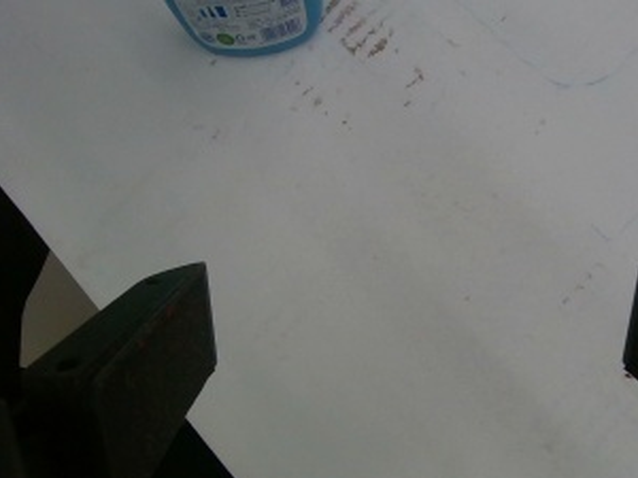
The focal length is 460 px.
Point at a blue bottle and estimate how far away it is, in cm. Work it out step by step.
Location: (239, 26)
Edge pixels: (183, 27), (315, 27)
Size in pixels = 315 - 183 = 132 px
True size ≈ 8.2 cm
Distance = focal length × true size / size in pixels = 460 × 8.2 / 132 = 28.6 cm
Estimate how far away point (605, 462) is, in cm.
25.0
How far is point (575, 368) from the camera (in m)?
0.260
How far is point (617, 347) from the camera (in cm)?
26.1
